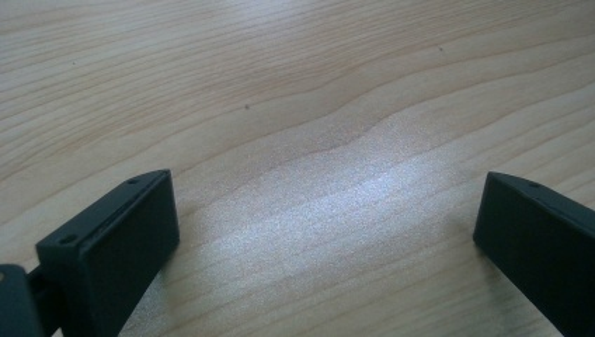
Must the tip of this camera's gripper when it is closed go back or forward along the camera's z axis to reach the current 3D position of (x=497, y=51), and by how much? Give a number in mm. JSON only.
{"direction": "forward", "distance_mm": 19}

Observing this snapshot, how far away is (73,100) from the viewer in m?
0.121

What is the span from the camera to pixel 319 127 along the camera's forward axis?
4.54 inches

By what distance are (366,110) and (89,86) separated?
0.371 feet

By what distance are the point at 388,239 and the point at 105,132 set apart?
0.109 m

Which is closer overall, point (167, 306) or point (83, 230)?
point (83, 230)

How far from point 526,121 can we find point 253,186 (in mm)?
107

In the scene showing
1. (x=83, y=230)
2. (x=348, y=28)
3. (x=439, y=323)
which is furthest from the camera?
(x=348, y=28)

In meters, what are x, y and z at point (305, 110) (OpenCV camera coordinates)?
(0.003, -0.023, 0.119)

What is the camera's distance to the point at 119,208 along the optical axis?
64mm

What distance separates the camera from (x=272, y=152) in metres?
0.111

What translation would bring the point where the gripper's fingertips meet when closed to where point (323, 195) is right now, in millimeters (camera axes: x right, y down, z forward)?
(-1, 2, -10)

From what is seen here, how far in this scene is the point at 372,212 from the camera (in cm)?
10.1

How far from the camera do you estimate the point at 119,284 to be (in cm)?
6.2

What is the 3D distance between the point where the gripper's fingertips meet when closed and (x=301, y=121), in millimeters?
27

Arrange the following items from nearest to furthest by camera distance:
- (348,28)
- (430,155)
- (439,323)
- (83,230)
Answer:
(83,230)
(439,323)
(430,155)
(348,28)

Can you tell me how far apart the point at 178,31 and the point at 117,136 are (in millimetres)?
57

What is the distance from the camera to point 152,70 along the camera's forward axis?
0.127 m

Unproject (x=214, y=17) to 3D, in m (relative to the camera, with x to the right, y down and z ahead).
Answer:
(-0.039, -0.070, 0.141)

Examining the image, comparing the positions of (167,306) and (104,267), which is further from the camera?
(167,306)

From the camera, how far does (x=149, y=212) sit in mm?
71

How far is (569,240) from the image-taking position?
0.061m

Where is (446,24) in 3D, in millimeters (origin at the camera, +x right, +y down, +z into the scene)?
(69, -67, 140)

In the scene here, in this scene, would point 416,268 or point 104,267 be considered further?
point 416,268

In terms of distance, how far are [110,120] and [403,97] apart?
11.5cm

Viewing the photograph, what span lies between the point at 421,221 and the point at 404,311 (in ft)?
0.093

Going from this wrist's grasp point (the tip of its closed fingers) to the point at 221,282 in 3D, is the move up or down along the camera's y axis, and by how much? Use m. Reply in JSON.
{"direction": "down", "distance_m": 0.027}
